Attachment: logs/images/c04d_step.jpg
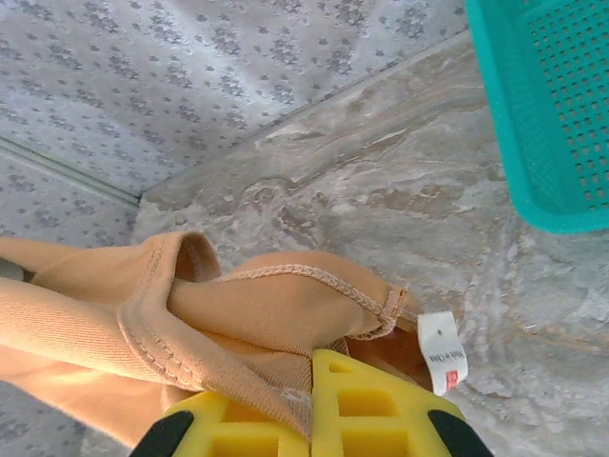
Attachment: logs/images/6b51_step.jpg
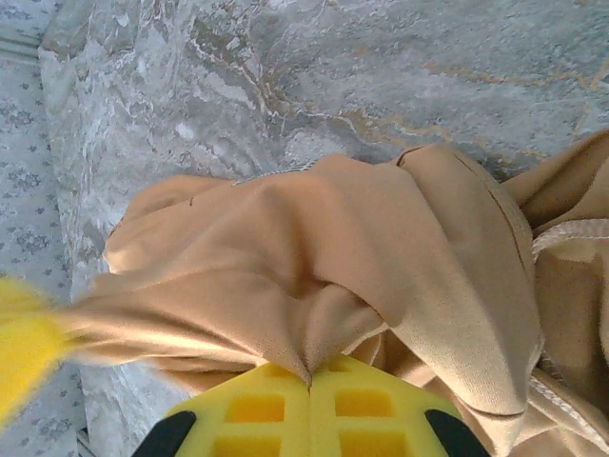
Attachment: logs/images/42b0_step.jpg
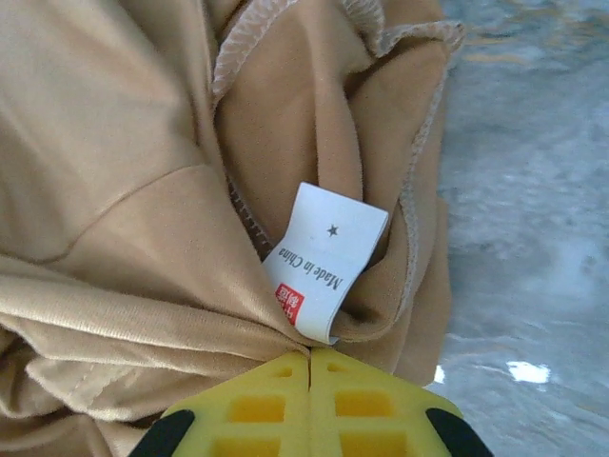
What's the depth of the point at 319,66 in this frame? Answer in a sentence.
In this image, the depth of the point at 319,66 is roughly 85 millimetres.
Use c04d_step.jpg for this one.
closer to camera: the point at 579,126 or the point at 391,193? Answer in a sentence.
Depth-wise, of the point at 579,126 and the point at 391,193, the nearer is the point at 579,126.
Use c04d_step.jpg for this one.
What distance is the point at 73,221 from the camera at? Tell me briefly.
The depth of the point at 73,221 is 845 millimetres.
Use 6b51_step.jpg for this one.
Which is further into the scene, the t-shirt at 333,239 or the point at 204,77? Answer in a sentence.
Out of the t-shirt at 333,239 and the point at 204,77, the one further from the camera is the point at 204,77.
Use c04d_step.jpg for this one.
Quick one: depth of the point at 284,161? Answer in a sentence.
The camera is separated from the point at 284,161 by 621 millimetres.
